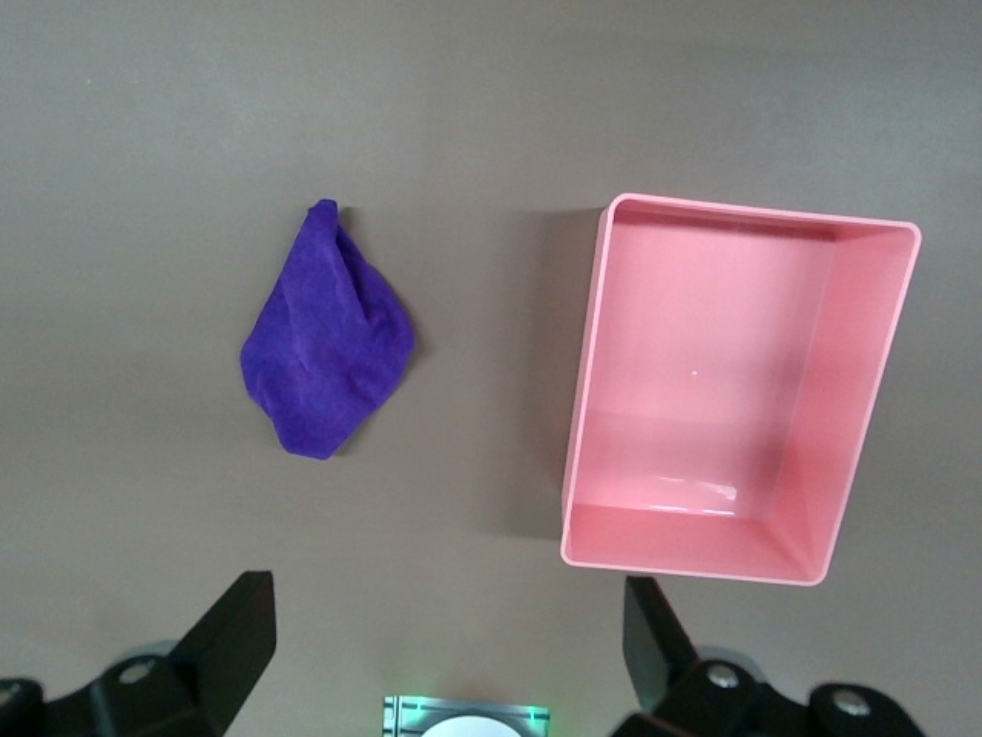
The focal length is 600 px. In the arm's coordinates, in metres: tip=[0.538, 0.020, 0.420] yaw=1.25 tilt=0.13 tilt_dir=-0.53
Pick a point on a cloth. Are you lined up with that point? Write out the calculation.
Cloth: at (326, 340)
Where the gripper would land: (491, 326)
Gap right in the image ≈ -0.155 m
Gap up in the image ≈ -0.008 m
Image right, in the arm's axes = (cos(yaw), sin(yaw)) = (cos(1.25), sin(1.25)) = (0.315, 0.949)
Image up, in the arm's axes = (-sin(yaw), cos(yaw)) = (-0.949, 0.315)
Move = gap right × image right + gap up × image up = -0.155 × (0.315, 0.949) + (-0.008) × (-0.949, 0.315) = (-0.041, -0.150) m
New position = tip + move = (0.538, 0.020) + (-0.041, -0.150) = (0.497, -0.130) m
Length of the move = √((-0.041)² + (-0.150)²) = 0.156 m
Lined up (within 0.02 m)? 0.156 ≥ 0.02, so no
